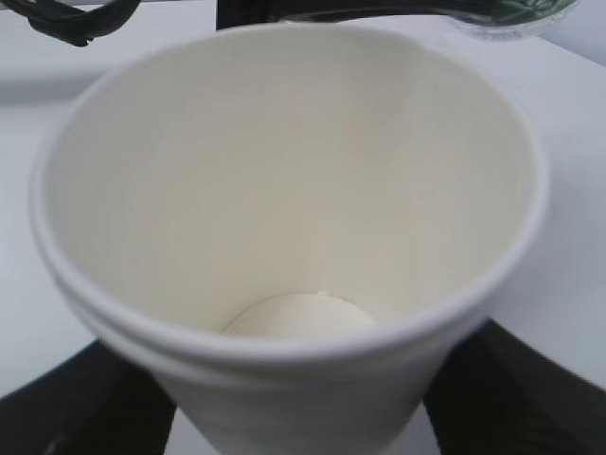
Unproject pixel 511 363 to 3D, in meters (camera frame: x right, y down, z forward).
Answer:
(0.034, 0.025, 0.076)

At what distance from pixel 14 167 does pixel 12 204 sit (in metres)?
0.038

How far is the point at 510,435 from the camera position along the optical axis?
75mm

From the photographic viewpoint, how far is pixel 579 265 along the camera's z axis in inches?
8.60

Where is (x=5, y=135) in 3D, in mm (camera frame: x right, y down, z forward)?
(-195, -49, 304)

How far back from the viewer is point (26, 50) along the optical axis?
43.2 cm

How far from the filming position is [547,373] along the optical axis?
2.88 inches

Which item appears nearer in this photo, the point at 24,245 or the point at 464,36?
the point at 24,245

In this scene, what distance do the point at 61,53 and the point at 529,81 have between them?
0.416 metres

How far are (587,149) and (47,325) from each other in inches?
12.79

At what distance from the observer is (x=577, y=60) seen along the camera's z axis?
0.446m

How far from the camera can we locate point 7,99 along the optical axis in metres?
0.348

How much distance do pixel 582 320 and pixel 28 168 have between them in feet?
0.969

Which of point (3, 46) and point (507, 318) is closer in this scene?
point (507, 318)

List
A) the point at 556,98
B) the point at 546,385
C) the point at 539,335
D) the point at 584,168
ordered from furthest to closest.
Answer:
the point at 556,98
the point at 584,168
the point at 539,335
the point at 546,385

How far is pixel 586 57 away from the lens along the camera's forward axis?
1.523 feet

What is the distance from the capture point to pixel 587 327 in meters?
0.190

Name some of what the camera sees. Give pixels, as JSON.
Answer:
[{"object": "cup", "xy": [285, 190]}]
